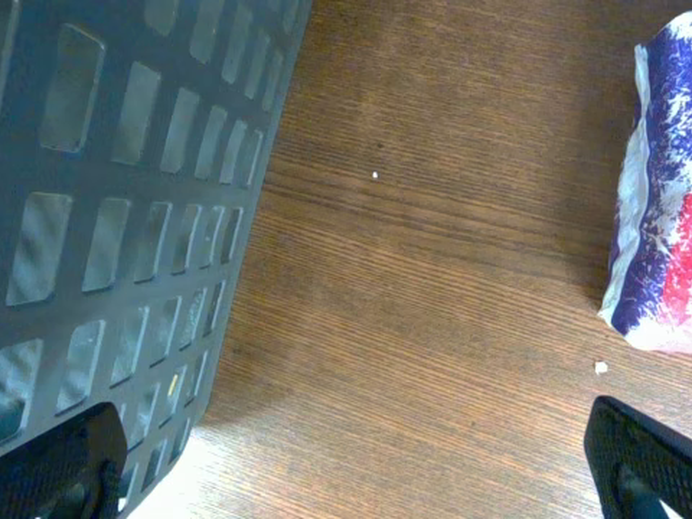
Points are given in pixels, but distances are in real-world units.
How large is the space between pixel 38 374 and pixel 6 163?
56mm

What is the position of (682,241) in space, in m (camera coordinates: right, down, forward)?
(0.128, -0.007, 0.173)

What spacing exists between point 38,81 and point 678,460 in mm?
137

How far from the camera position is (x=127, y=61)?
123 millimetres

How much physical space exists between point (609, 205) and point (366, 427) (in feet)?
0.578

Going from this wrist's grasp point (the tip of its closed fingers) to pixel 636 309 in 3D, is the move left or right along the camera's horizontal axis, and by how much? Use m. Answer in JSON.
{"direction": "right", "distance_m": 0.117}

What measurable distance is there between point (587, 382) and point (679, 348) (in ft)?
0.190

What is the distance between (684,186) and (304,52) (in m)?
0.201

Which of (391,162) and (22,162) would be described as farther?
(391,162)

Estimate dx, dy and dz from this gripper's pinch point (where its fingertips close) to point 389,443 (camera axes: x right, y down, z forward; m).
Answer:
(0.023, 0.070, 0.169)

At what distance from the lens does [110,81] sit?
118 mm

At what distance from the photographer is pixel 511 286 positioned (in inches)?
9.62

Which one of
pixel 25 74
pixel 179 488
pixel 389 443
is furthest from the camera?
pixel 179 488

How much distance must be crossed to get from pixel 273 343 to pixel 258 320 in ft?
0.053

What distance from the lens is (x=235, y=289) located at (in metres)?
0.275

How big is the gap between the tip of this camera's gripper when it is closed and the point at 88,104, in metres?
0.097

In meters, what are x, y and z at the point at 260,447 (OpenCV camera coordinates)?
(-0.052, 0.114, 0.284)

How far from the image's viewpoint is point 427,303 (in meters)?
0.256

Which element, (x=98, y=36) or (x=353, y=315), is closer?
(x=98, y=36)

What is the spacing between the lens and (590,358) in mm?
236

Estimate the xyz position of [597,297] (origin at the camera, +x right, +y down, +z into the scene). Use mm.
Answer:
(128, 19, 234)

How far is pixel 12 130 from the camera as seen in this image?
0.316ft

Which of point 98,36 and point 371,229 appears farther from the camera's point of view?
point 371,229

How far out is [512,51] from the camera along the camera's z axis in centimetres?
24.0

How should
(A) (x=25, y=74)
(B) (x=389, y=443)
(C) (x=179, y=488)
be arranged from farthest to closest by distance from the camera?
1. (C) (x=179, y=488)
2. (B) (x=389, y=443)
3. (A) (x=25, y=74)

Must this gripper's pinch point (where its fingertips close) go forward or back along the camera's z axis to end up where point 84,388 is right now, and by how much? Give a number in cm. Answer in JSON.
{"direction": "forward", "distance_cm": 4.9}

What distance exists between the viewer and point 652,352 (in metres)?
0.228
